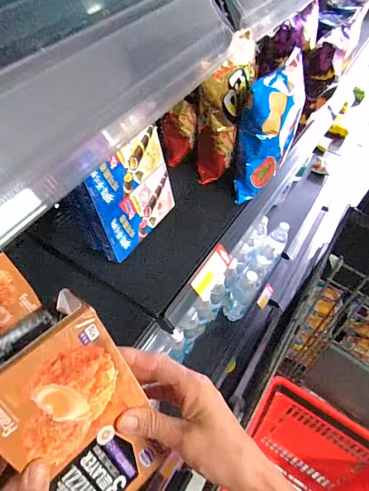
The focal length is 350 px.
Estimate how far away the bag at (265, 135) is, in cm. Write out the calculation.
Opposite edges: (294, 49), (251, 199)
Physical size ≈ 26.6 cm
Size in the image = sqrt((294 - 251)^2 + (199 - 49)^2) = 156 px
Depth = focal length * physical size / size in the image = 350 * 26.6 / 156 = 59.7 cm
